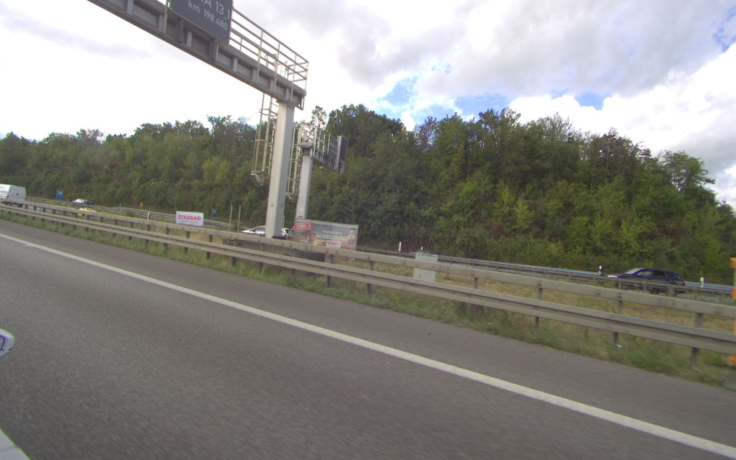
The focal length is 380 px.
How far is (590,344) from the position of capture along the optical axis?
725cm

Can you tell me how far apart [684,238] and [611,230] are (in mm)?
16631

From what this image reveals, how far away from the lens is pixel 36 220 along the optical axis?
21.6 meters

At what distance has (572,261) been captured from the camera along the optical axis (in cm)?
5025

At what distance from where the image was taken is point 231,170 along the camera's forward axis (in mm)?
76279

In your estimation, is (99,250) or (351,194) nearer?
(99,250)

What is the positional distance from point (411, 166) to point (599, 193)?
30.6m

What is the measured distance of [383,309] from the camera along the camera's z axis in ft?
28.3

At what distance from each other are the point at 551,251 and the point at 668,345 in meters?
47.2

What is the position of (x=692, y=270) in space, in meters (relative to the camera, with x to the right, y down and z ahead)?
(43.97, 3.96, 51.57)

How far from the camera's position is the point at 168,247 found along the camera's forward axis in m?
15.3

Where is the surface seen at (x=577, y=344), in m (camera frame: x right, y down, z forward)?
(3.81, 1.84, 6.93)

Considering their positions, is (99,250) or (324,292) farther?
(99,250)

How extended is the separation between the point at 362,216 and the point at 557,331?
164ft

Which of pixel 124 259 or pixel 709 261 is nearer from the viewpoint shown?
pixel 124 259

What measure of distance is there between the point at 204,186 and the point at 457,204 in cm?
4782

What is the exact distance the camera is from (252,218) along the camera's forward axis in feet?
212

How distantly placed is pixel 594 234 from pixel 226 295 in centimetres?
5541

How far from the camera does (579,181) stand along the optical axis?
204 ft

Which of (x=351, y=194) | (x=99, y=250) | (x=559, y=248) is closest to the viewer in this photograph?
(x=99, y=250)

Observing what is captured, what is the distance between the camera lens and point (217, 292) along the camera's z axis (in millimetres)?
8038

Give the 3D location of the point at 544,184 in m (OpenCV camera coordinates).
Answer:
(31.90, -9.70, 69.14)

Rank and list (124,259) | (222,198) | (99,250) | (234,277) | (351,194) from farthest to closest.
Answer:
(222,198) > (351,194) > (99,250) > (124,259) > (234,277)
